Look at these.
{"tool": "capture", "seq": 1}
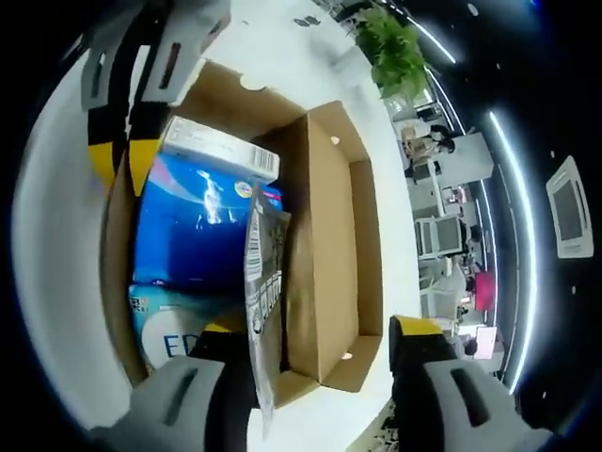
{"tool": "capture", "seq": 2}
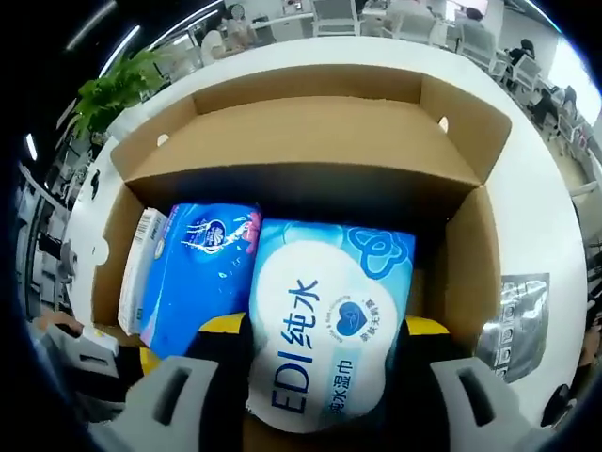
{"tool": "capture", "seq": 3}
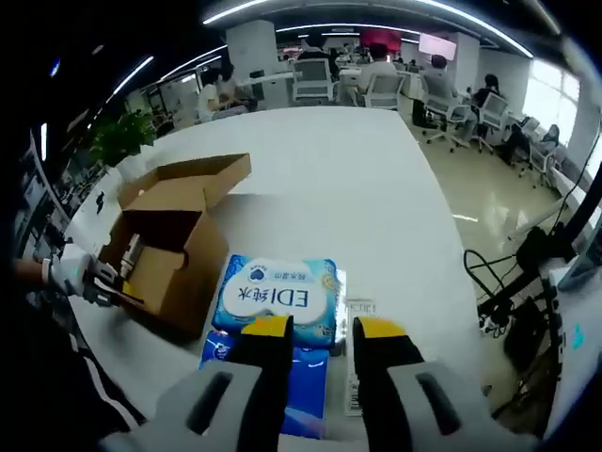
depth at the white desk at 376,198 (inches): 14.7
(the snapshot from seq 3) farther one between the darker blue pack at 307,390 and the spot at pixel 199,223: spot at pixel 199,223
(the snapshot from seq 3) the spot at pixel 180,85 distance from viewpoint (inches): 132.9
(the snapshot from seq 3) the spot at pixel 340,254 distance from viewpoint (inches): 11.8
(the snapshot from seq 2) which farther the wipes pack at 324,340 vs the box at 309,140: box
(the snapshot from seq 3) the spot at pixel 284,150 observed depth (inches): 20.9
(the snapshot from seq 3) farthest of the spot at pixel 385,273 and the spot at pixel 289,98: spot at pixel 289,98
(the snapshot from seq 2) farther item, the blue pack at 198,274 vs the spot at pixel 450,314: blue pack at 198,274
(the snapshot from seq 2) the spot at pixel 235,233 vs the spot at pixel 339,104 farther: spot at pixel 339,104
